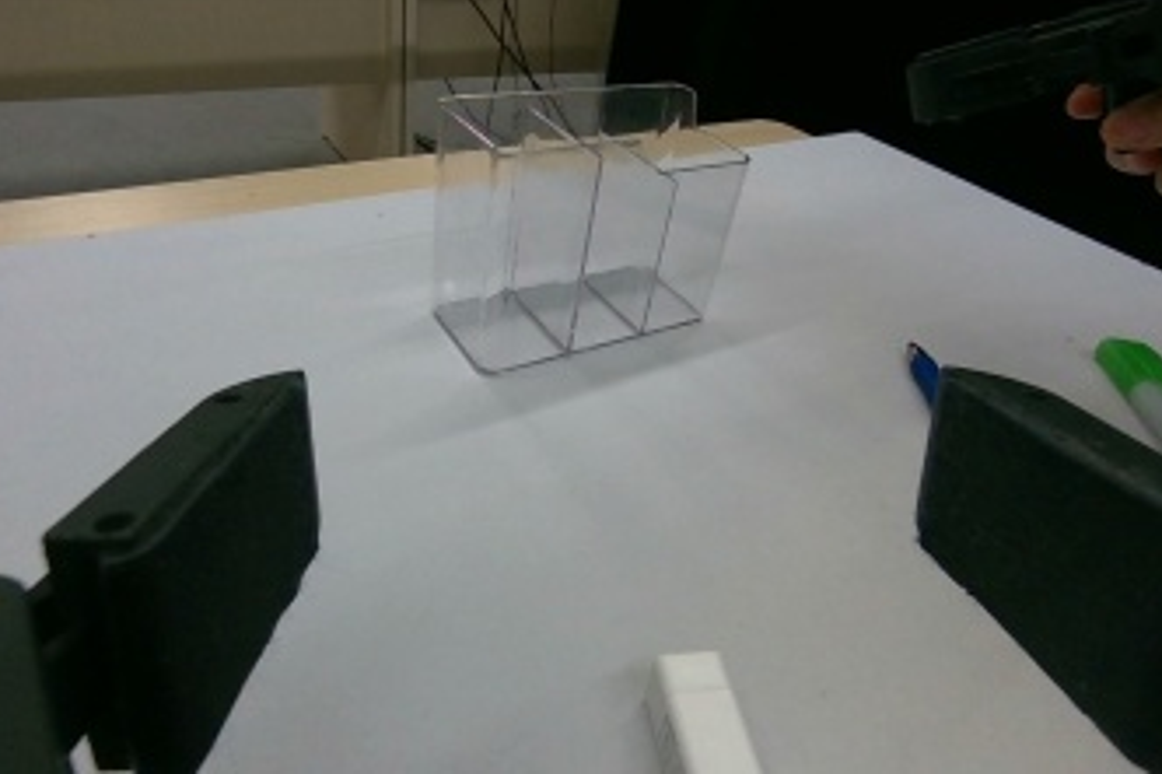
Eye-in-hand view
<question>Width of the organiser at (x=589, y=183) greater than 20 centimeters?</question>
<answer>No.</answer>
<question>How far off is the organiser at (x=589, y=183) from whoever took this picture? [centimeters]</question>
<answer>The organiser at (x=589, y=183) sits about 29.4 centimeters away.</answer>
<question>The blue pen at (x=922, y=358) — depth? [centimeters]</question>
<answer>Depth: 36.5 centimeters.</answer>
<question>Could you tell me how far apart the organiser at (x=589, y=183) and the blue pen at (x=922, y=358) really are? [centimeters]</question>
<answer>I'd say 19.1 centimeters.</answer>
